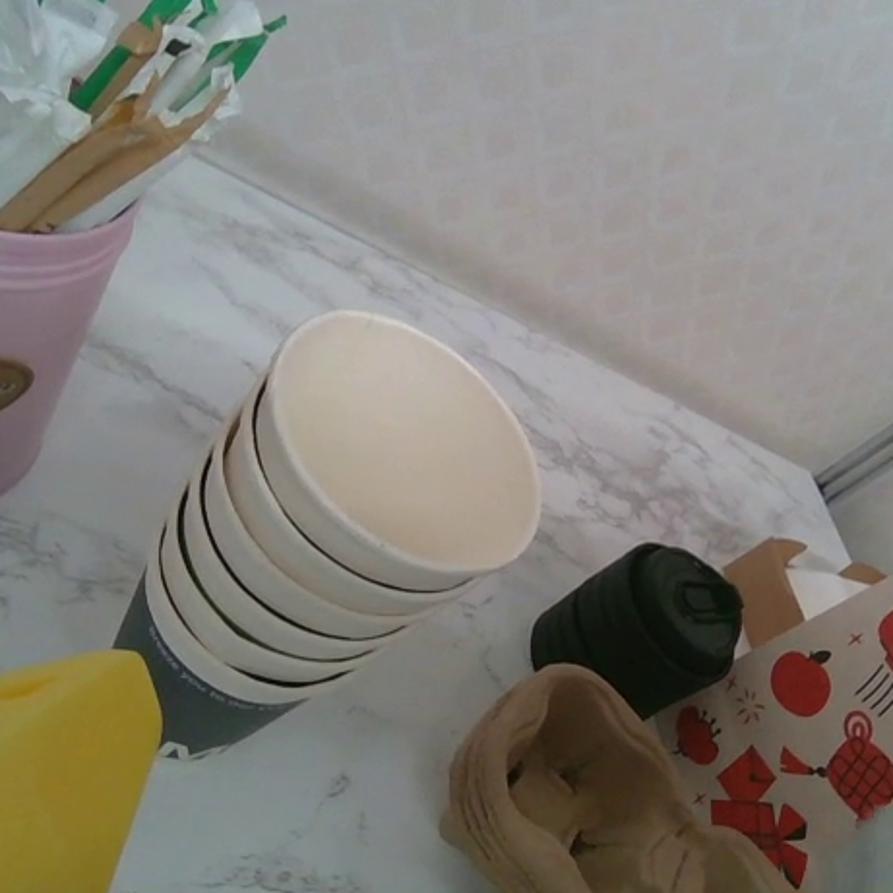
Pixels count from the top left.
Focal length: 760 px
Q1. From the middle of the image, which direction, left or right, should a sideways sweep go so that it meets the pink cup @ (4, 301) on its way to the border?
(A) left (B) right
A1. (A)

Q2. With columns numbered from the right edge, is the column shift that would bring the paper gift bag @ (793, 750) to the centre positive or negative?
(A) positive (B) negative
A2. (A)

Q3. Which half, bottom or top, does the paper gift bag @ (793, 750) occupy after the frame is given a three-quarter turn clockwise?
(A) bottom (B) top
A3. (B)

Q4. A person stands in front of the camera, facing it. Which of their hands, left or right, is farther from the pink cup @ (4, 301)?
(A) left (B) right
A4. (A)

